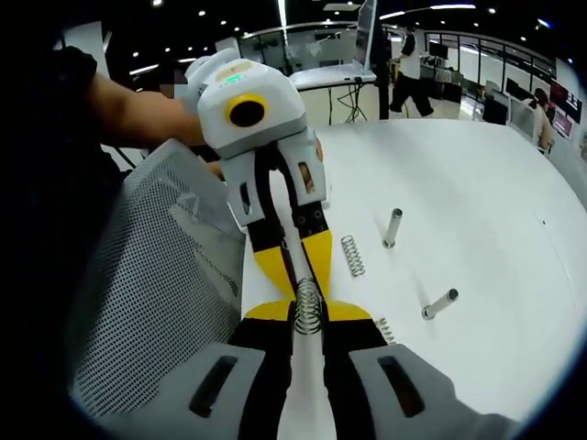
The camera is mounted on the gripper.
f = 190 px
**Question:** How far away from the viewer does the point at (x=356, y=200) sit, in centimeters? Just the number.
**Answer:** 29.3

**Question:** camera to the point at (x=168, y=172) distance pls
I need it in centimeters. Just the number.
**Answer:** 20.2

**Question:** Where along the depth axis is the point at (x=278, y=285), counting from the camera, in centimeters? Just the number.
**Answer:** 13.0

